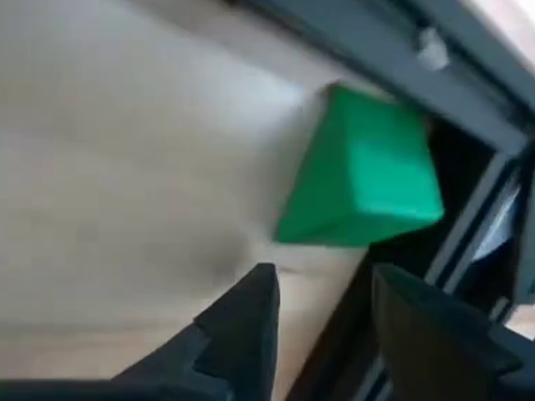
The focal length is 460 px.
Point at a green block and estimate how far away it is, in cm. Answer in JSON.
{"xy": [367, 193], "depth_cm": 10.5}
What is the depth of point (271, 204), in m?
0.113
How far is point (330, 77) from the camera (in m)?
0.106
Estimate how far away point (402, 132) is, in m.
0.120
